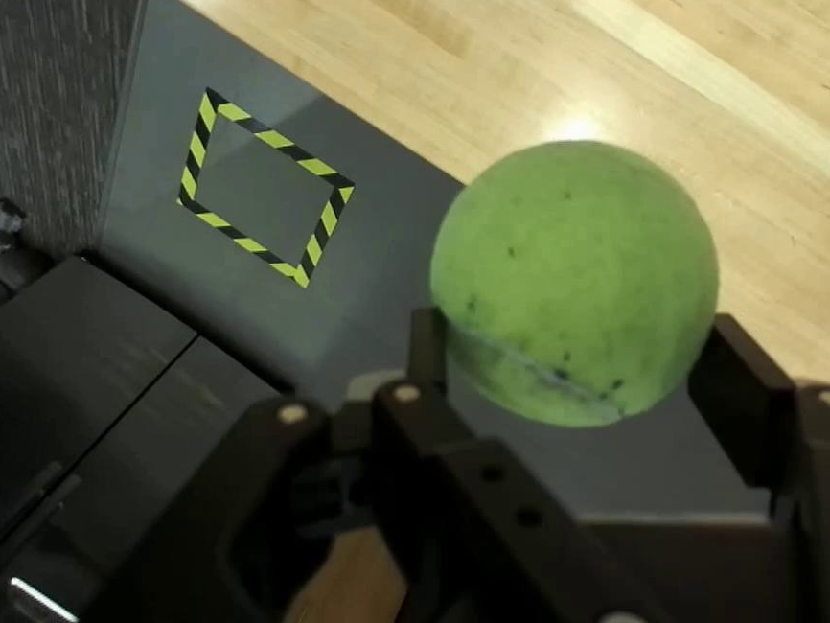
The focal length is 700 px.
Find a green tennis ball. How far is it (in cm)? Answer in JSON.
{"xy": [574, 260], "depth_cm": 13.8}
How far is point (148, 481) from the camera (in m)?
2.021
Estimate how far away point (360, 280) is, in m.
2.076
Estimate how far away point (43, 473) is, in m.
1.868
